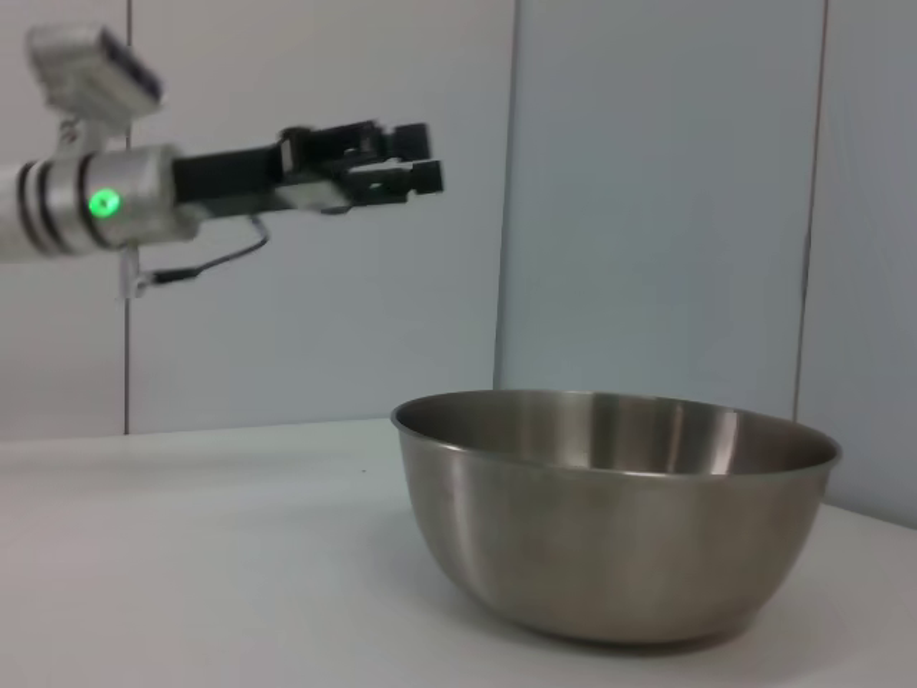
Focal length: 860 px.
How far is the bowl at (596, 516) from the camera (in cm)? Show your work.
Real size ≈ 17.8 cm
Edge pixels: (411, 501), (807, 535)
Size in pixels = √((807 − 411)² + (535 − 501)²) = 397 px
Depth = focal length × real size / size in pixels = 860 × 17.8 / 397 = 38.6 cm
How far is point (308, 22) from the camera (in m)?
0.856
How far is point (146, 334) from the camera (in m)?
0.816
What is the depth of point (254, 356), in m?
0.876
